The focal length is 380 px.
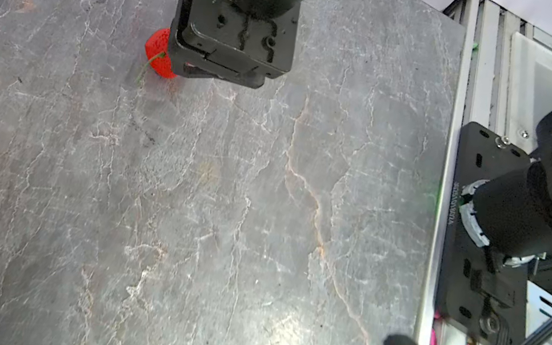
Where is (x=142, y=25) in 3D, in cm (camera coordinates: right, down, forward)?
(-12.3, -12.7, 33.1)

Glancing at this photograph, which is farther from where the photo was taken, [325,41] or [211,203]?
[325,41]

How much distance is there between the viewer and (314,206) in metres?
0.34

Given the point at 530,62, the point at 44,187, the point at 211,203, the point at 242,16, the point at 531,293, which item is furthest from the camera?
the point at 530,62

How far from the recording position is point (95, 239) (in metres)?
0.25

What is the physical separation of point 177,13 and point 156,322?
0.18 metres

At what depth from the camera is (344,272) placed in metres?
0.33

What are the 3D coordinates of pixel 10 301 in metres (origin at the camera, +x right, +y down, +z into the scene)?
(-0.164, 0.076, 0.213)

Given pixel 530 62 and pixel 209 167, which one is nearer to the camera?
pixel 209 167

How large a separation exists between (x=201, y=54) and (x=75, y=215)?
0.14 m

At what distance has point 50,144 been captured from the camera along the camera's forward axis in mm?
256

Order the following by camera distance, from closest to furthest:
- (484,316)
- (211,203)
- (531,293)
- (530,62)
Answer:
1. (211,203)
2. (484,316)
3. (531,293)
4. (530,62)

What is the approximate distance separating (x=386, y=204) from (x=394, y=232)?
2.2 cm

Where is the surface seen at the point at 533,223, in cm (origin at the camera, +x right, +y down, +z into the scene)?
(18.1, 3.3, 34.4)

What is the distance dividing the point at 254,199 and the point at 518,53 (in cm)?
41.2

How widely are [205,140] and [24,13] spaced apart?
189mm

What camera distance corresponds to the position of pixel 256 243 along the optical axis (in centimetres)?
30.2

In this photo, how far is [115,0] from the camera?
0.33 m

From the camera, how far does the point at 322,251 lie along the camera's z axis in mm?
325

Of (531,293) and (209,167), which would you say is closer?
(209,167)

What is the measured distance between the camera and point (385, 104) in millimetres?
420

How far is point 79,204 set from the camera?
0.25 metres

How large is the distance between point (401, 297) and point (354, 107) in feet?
0.53
